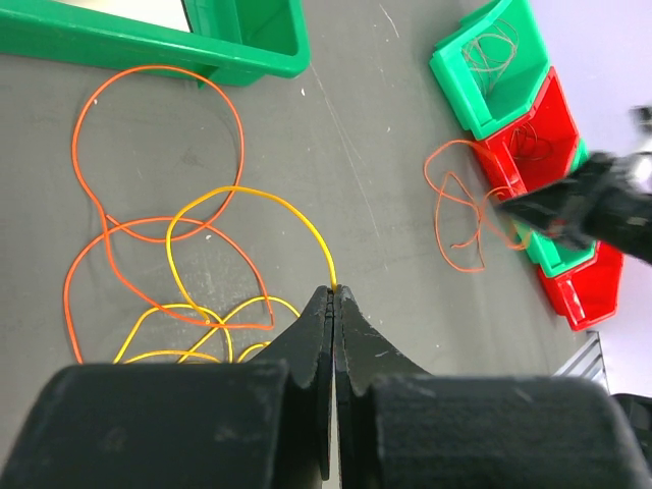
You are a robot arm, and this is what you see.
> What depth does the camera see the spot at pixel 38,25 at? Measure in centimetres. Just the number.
17.6
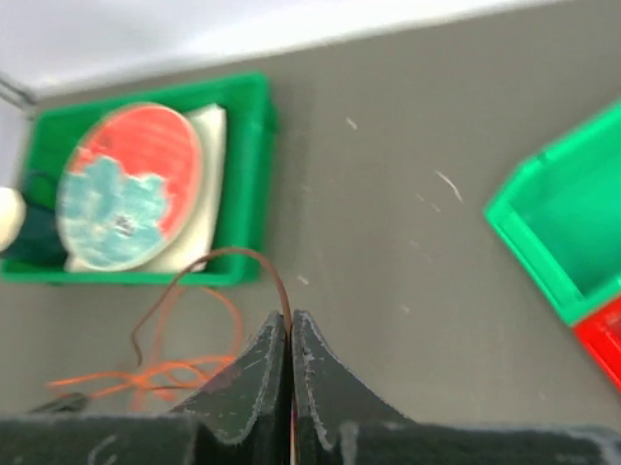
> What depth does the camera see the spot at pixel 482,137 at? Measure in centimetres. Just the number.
51.1
